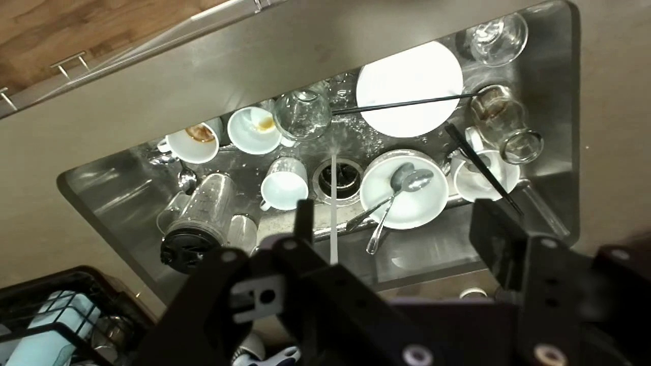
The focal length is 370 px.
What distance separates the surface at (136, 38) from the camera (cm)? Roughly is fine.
About 132 cm from the camera.
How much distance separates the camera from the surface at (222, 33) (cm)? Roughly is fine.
About 42 cm.
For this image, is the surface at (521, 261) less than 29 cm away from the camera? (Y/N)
Y
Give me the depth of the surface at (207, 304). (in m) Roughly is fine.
0.09 m from the camera.
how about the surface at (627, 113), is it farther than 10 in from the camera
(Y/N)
Y
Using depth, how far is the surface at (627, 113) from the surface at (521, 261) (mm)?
Just about 472 mm.
